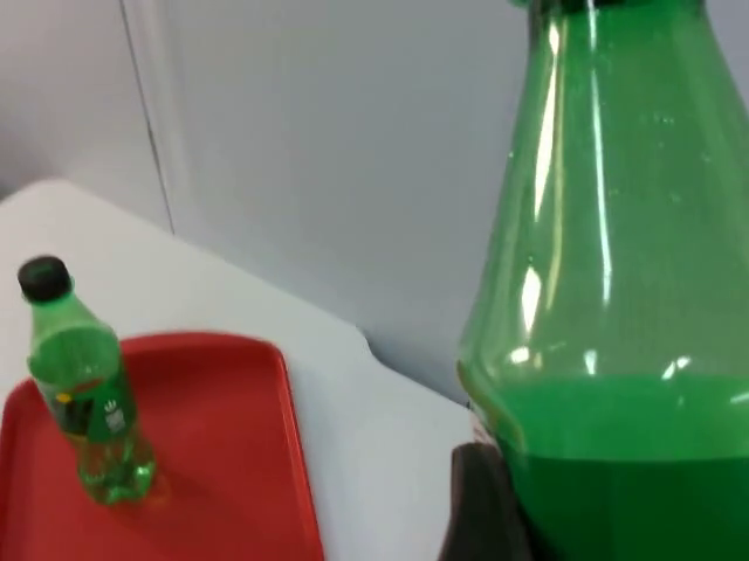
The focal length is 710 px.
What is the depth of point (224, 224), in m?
0.77
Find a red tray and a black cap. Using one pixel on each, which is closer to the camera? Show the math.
Red tray: at (229, 497), depth ≈ 61.0 cm
Black cap: at (45, 281), depth ≈ 44.7 cm
Comparison: 44.7 < 61.0
Closer to the camera: black cap
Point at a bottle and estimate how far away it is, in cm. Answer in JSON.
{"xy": [76, 368], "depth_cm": 48.6}
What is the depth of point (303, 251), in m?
0.72
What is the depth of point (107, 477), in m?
0.57
